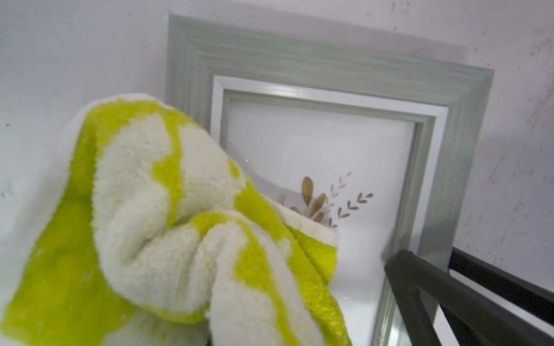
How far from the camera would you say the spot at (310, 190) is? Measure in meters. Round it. Estimated at 0.13 m.
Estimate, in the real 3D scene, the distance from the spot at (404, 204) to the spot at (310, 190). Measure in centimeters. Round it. I'd say 5 cm.
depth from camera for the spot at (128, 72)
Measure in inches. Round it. I'd estimate 4 in.
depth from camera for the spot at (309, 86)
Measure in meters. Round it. Close to 0.11 m.
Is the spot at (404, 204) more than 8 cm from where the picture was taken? Yes
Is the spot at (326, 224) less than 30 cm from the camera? Yes
